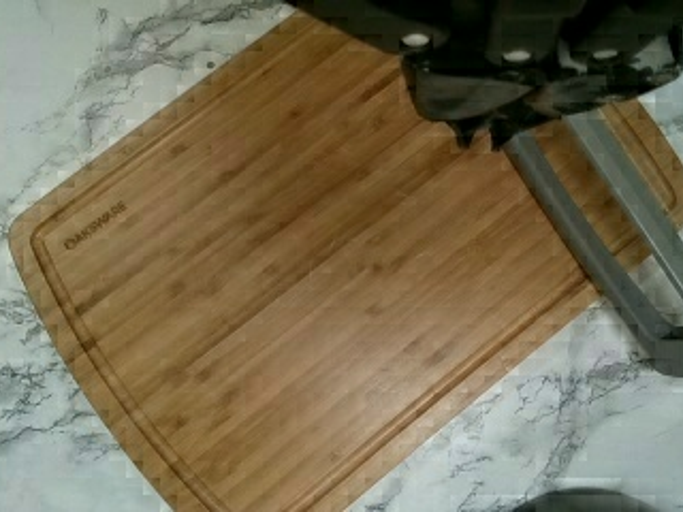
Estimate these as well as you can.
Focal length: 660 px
estimated 3D distance, the surface at (171, 476) to the surface at (336, 152) ... 0.244 m
camera range to the surface at (255, 331) ... 0.449 m
viewer distance to the bamboo cutting board at (331, 299) ... 0.449 m
